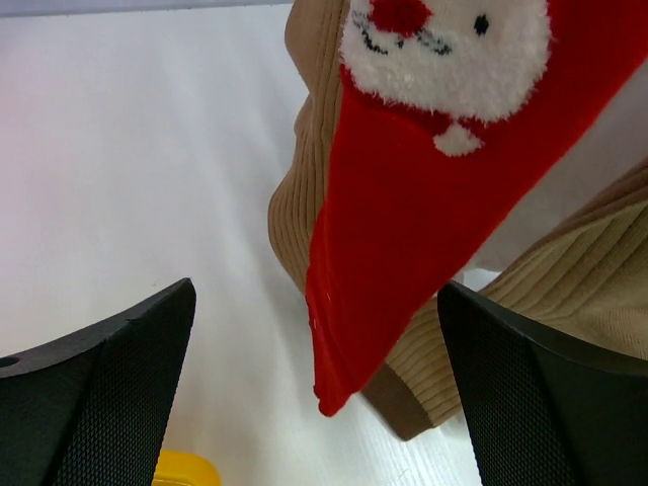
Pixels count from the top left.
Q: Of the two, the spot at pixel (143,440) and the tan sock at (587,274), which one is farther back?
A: the tan sock at (587,274)
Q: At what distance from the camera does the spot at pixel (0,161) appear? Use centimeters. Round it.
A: 33 cm
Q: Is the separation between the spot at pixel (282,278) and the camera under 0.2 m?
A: nope
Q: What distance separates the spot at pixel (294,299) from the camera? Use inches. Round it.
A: 12 in
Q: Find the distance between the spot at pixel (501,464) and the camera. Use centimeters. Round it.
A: 10 cm
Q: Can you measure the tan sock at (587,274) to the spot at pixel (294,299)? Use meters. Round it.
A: 0.21 m
